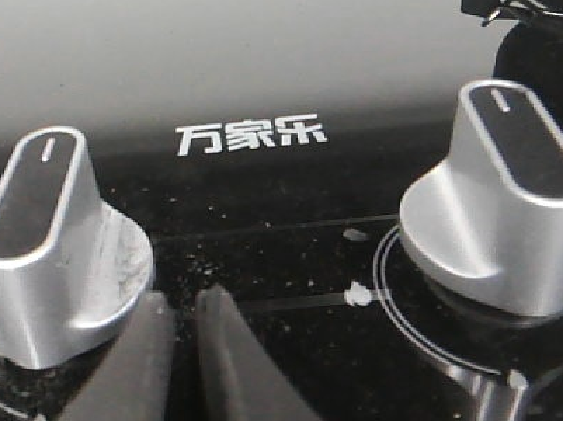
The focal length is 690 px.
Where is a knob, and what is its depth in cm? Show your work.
Position in the image: (58, 272)
Opposite edges: (17, 362), (96, 185)
Apparent size = sqrt((96 - 17)**2 + (362 - 185)**2) = 194 px
Actual size ~ 4.2 cm
Distance from the camera = focal length * actual size / apparent size = 690 * 4.2 / 194 = 14.9 cm
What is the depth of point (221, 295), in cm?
10.5
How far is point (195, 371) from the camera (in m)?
0.098
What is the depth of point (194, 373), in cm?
9.8
